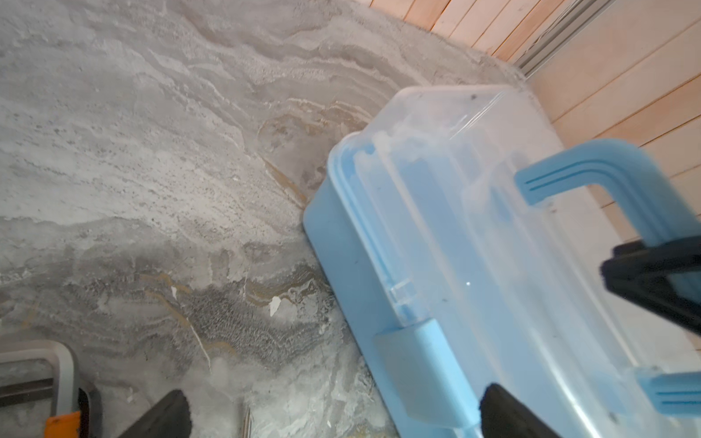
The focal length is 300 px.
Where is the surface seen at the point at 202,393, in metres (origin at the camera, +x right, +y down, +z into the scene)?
(-0.084, 0.092, 0.160)

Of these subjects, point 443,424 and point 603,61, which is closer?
point 443,424

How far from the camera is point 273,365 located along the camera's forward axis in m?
0.18

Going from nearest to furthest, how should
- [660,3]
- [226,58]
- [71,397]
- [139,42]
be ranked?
[71,397]
[139,42]
[226,58]
[660,3]

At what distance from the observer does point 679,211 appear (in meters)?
0.13

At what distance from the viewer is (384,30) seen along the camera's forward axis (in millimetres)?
441

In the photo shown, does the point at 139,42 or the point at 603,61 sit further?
the point at 603,61

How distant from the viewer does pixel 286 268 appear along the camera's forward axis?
0.711 feet

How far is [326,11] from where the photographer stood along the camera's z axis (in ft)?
1.27

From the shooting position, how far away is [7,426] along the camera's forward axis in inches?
4.75

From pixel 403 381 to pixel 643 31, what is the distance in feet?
2.45

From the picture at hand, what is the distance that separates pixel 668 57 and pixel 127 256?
0.82 m

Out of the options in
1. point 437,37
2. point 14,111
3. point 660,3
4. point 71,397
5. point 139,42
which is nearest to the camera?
point 71,397

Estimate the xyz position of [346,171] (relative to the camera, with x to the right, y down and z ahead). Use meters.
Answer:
(-0.003, -0.024, 0.162)

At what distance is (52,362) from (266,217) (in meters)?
0.14

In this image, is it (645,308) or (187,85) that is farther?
(187,85)

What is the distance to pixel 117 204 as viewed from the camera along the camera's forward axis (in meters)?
0.18

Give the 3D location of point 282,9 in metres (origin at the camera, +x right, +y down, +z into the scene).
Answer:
(-0.078, -0.221, 0.344)

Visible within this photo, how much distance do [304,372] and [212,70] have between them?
9.53 inches

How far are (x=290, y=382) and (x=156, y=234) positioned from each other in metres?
0.12

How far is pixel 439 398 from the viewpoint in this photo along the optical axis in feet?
0.47

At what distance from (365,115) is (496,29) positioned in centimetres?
44.5

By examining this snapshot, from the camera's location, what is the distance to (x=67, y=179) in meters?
0.17
